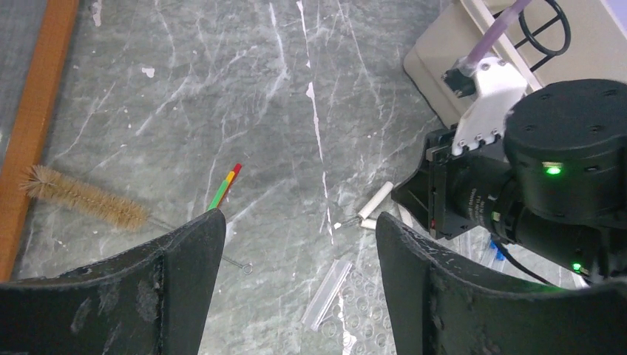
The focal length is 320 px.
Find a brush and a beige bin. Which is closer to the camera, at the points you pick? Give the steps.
Brush: at (51, 186), depth ≈ 26.0 cm
Beige bin: at (595, 57), depth ≈ 42.0 cm
Depths: 26.0 < 42.0
Closer to the camera: brush
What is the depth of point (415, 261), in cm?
9.1
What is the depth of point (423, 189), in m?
0.319
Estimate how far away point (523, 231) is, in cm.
22.2
